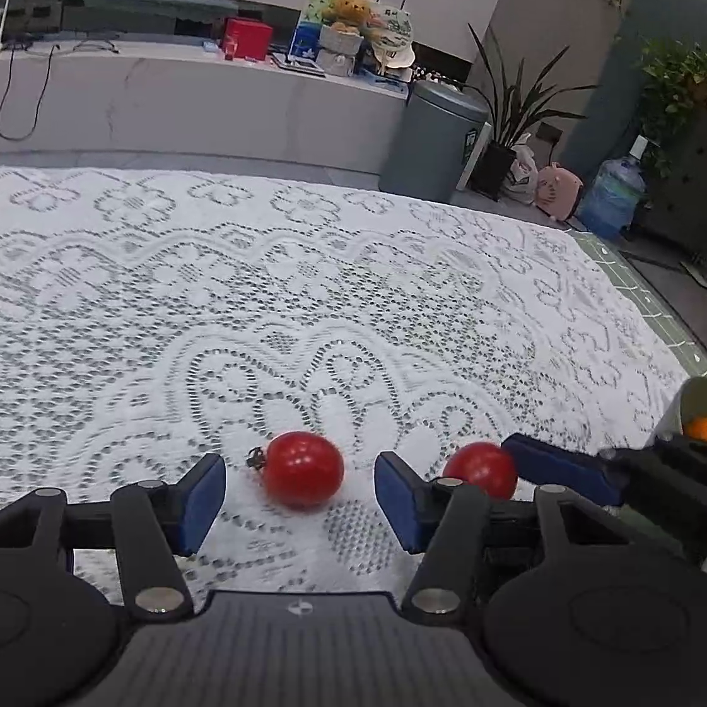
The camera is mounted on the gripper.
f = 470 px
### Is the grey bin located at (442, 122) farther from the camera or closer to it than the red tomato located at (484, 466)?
farther

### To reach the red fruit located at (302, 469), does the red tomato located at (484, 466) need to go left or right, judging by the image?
left

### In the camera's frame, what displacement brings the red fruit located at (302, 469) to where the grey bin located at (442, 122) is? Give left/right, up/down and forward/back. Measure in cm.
43 to the right; 73 up; 107 forward

